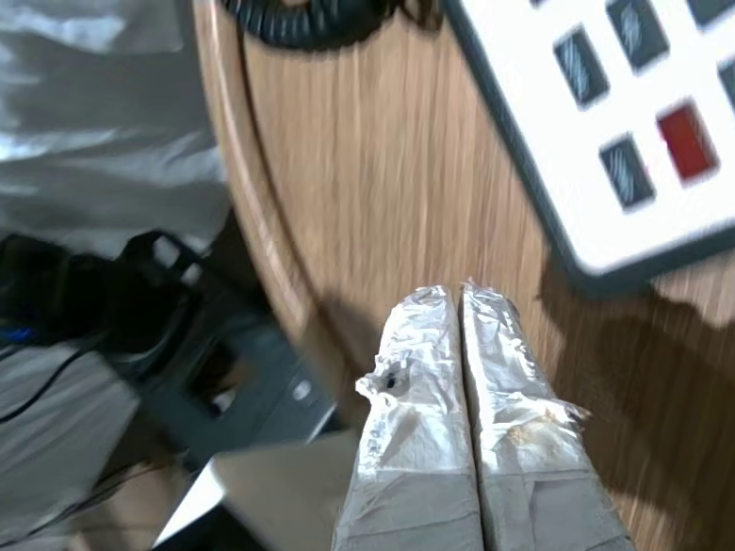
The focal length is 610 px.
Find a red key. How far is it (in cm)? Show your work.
Pixel: (682, 140)
Edge pixels: (673, 110), (700, 175)
Apparent span = √((700 − 673)² + (175 − 110)²) = 70 px
Actual span ≈ 1.2 cm
Depth = focal length × actual span / apparent span = 610 × 1.2 / 70 = 10.5 cm
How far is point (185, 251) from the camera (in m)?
0.562
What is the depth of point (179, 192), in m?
0.614
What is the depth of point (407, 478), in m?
0.083
